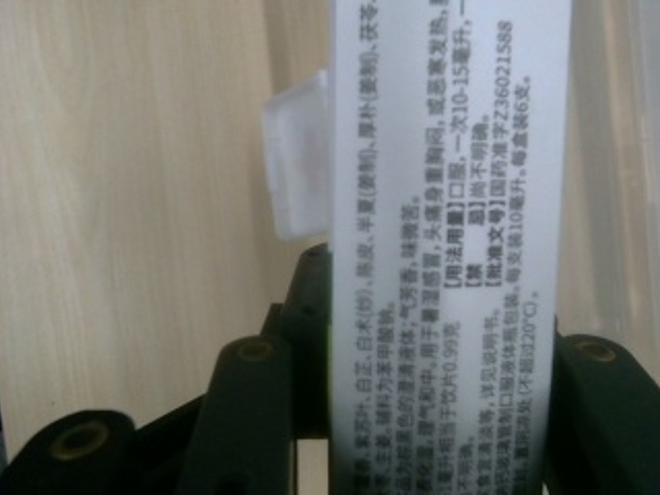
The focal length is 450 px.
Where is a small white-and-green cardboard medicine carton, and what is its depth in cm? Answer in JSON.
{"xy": [450, 248], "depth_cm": 6.2}
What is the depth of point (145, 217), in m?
0.270
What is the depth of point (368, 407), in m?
0.067
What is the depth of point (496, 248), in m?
0.062
